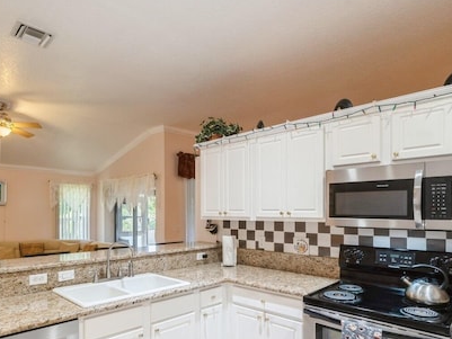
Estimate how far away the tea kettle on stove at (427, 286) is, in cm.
180.8
